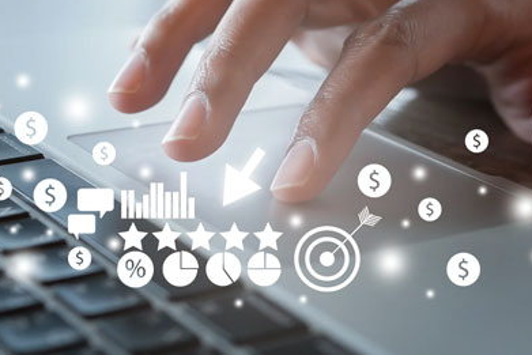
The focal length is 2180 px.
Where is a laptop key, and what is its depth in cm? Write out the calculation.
Location: (245, 317)
Edge pixels: (191, 308), (301, 327)
Span in pixels = √((301 - 191)² + (327 - 308)²) = 112 px
Physical span ≈ 1.7 cm
Distance from the camera = focal length · physical span / span in pixels = 2180 · 1.7 / 112 = 33.1 cm
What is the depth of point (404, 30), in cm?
43.4
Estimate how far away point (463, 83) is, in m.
0.482
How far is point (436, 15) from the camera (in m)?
0.442
